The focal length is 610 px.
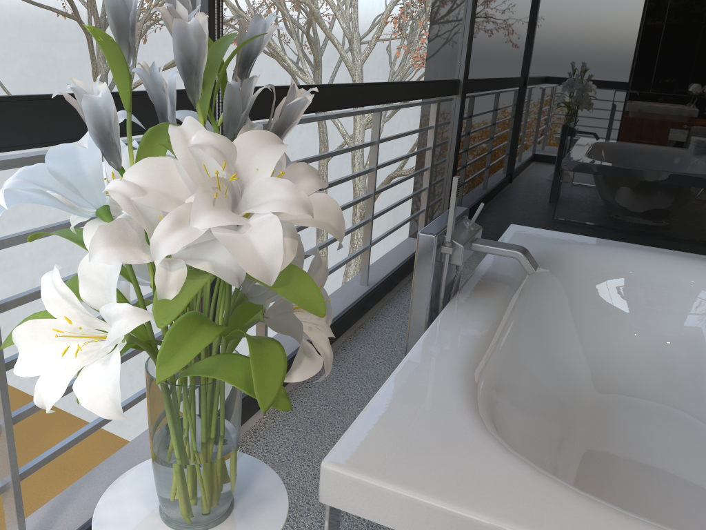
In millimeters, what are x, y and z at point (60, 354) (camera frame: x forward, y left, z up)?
(743, 356, -116)

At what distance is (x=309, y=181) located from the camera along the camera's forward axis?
2.64ft

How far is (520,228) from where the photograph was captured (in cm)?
271

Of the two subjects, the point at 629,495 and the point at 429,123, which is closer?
the point at 629,495

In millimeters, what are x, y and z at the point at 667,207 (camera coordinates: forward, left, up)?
(3576, -1837, 301)

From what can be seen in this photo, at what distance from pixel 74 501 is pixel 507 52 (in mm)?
3685

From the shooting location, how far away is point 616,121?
3.56 m

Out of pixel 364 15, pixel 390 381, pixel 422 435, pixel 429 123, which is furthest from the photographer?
pixel 429 123

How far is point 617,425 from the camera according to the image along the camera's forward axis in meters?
2.13

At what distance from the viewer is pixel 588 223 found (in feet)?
12.4

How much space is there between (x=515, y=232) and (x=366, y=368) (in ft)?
2.86

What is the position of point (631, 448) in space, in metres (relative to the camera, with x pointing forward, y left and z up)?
(2.00, -0.91, -0.62)

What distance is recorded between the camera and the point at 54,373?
0.73 metres

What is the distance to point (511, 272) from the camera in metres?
2.14

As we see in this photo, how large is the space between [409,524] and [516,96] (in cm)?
320

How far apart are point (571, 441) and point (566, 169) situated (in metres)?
2.18

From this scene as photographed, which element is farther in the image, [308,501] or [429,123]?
[429,123]

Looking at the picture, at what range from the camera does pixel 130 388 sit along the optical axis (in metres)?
2.36

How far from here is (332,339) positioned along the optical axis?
2.63 metres

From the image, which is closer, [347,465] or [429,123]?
[347,465]

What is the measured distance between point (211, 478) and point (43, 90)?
1.94 meters

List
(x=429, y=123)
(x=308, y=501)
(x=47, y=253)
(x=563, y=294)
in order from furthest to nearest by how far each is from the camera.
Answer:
(x=429, y=123) → (x=563, y=294) → (x=47, y=253) → (x=308, y=501)

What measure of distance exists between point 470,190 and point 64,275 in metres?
2.58
